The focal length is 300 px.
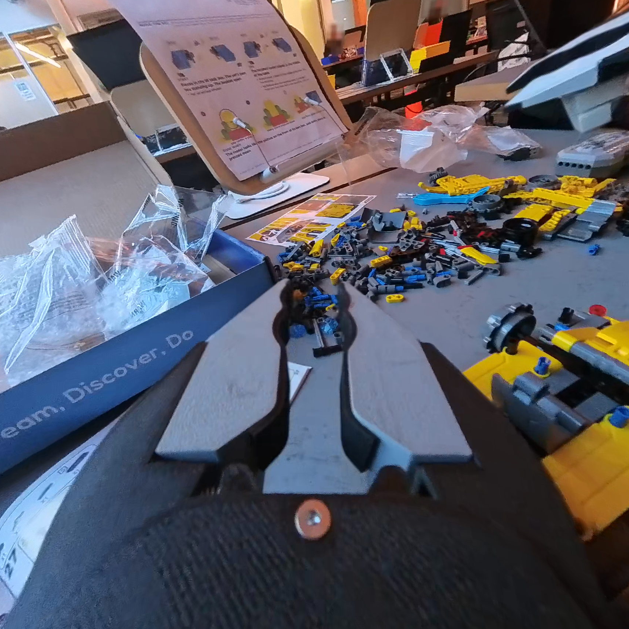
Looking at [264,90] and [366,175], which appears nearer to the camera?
[264,90]

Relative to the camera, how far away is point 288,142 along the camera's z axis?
19.52 inches

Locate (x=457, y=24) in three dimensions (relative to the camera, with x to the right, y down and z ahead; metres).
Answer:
(1.612, -3.261, 3.306)

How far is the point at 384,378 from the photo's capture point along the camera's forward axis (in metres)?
0.08

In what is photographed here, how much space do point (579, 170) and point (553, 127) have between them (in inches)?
13.71

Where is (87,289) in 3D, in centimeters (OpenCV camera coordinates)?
(-23.2, -2.6, 30.4)

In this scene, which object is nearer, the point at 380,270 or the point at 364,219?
the point at 380,270

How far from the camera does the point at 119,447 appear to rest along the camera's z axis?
0.213 ft

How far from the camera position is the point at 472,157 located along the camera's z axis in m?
0.54

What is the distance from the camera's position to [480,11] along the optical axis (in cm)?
423.8

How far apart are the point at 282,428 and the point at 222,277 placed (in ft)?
1.06

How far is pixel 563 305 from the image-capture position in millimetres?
230

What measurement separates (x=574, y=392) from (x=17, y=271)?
0.41m

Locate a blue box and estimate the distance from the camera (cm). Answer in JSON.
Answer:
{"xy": [123, 356], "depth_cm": 22.0}

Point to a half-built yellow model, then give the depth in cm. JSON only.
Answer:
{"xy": [594, 398], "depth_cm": 13.3}

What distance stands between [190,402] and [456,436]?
0.210ft

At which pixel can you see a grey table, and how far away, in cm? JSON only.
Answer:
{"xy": [594, 295], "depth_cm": 23.0}

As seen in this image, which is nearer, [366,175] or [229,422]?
[229,422]

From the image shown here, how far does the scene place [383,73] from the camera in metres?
1.77

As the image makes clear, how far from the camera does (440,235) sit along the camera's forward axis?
0.34 m
